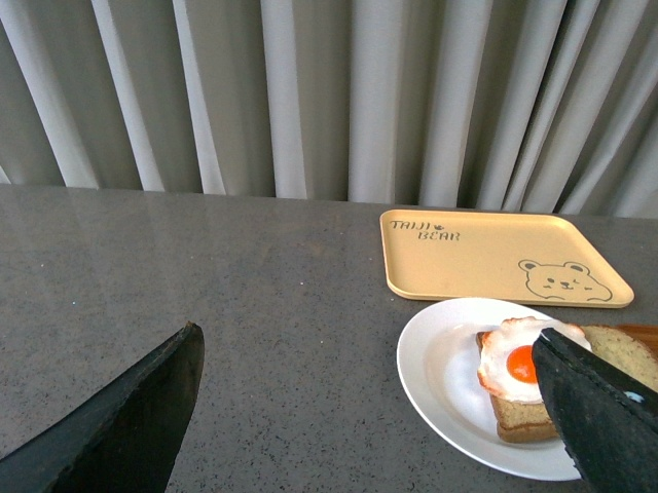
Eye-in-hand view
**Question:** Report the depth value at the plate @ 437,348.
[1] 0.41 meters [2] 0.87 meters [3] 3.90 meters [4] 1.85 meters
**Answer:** 1

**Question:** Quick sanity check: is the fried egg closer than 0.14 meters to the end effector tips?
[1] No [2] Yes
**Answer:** 1

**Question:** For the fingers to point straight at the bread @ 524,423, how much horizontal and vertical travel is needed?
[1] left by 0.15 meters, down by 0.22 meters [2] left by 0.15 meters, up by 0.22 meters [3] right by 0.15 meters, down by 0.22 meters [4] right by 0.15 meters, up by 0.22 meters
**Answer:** 3

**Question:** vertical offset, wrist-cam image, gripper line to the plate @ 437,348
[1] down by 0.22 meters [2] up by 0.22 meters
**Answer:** 1

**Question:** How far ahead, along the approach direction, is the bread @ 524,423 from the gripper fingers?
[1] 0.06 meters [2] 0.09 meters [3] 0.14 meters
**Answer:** 3

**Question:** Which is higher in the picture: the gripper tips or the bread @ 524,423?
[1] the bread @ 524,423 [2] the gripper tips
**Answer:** 2

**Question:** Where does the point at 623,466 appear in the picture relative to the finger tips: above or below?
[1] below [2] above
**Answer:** 1

